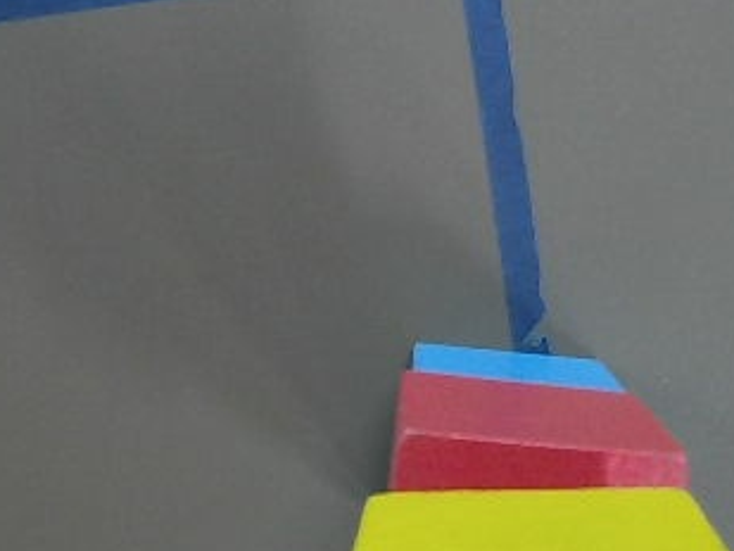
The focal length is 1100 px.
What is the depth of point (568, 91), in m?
0.28
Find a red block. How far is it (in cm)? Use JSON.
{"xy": [466, 431], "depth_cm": 20.1}
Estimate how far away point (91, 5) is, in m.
0.28
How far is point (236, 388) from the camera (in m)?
0.28
